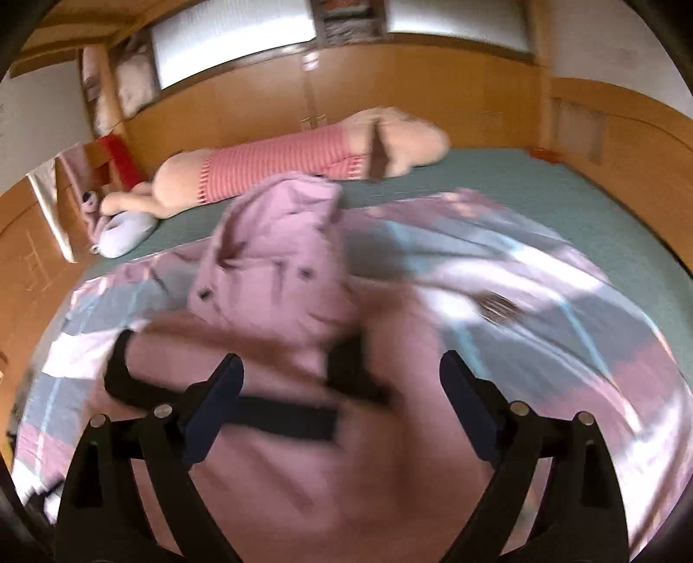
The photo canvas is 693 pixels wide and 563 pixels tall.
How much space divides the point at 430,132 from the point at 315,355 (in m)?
0.795

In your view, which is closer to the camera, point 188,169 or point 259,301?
point 259,301

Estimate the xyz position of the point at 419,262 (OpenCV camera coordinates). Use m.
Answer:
(0.127, -0.033, 0.430)

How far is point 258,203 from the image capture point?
48.2cm

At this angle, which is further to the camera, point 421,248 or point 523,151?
point 523,151

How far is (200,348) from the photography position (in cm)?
26.0

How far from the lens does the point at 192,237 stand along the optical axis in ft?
2.140

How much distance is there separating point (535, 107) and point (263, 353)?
144.3cm

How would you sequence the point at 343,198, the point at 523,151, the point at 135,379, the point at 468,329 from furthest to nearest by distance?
the point at 523,151
the point at 343,198
the point at 468,329
the point at 135,379

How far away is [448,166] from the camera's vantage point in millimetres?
778

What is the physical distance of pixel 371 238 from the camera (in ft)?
1.634

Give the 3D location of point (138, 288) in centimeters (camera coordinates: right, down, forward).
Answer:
(-49.5, 1.5, 50.9)

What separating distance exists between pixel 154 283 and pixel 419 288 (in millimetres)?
567

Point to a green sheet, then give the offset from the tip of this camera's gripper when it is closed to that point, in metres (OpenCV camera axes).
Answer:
(542, 204), offset (0.543, -0.251, 0.429)

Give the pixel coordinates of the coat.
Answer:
(303, 433)

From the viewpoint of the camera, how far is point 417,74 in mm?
774

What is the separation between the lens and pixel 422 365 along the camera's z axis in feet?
0.770

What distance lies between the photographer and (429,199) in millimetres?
598

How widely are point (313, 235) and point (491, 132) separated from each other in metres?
1.072
